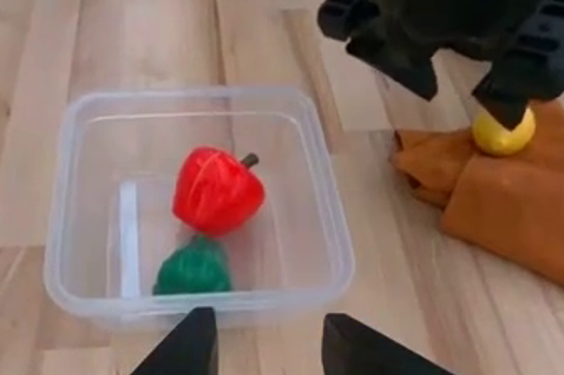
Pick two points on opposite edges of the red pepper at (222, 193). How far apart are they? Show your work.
Real size ≈ 5.9 cm
Endpoints: (175, 186), (261, 200)
Size in the image = √((261 - 175)² + (200 - 186)²) = 87 px
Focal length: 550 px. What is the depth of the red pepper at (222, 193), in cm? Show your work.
Distance = focal length × real size / size in the image = 550 × 5.9 / 87 = 37.3 cm
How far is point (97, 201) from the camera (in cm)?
39.7
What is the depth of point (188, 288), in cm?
31.9
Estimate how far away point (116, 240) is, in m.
0.383
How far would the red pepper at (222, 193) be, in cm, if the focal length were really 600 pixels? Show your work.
Distance = focal length × real size / size in the image = 600 × 5.9 / 87 = 40.7 cm
